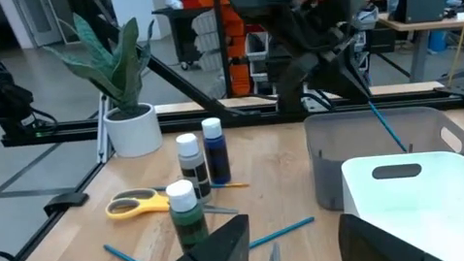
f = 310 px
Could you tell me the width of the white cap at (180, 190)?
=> ~2.4 cm
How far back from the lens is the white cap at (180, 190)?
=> ~30.9 cm
